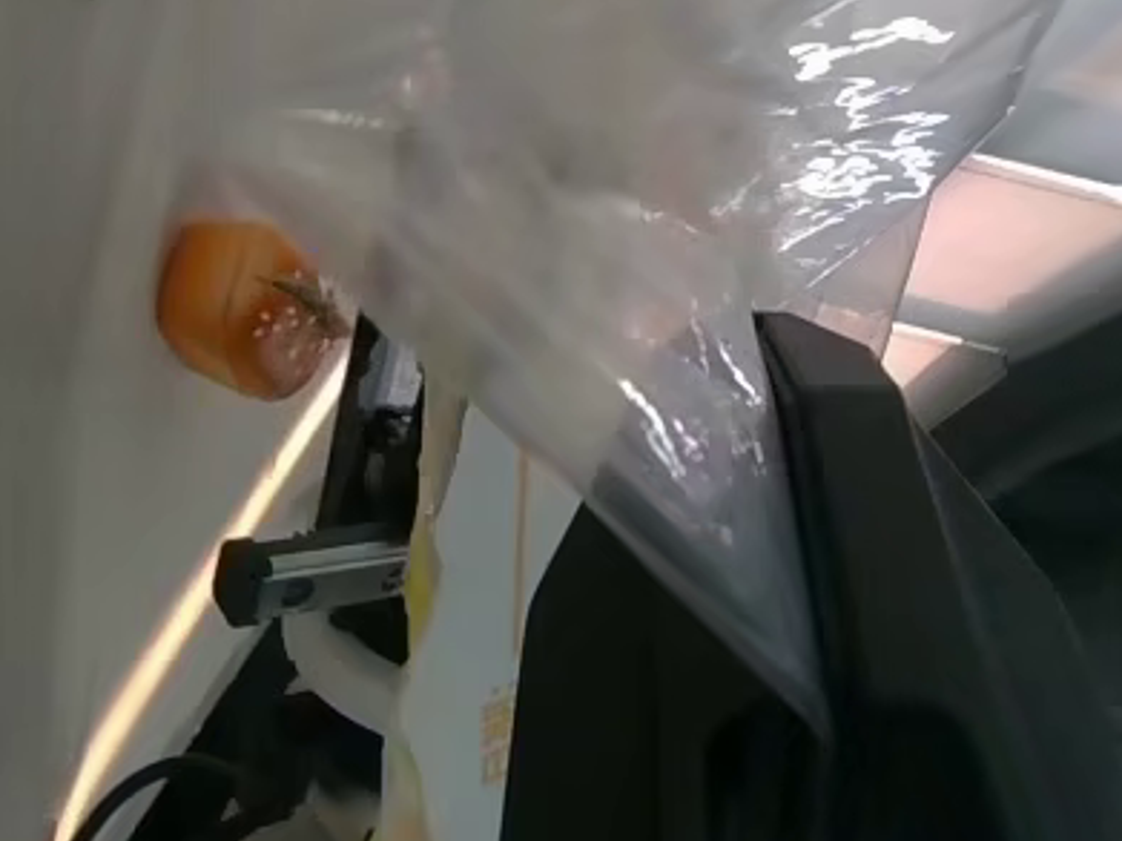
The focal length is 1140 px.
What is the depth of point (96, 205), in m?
0.24
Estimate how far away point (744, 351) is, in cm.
7.9
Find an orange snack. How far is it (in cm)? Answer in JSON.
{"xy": [248, 317], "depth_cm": 28.7}
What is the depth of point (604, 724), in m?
0.06
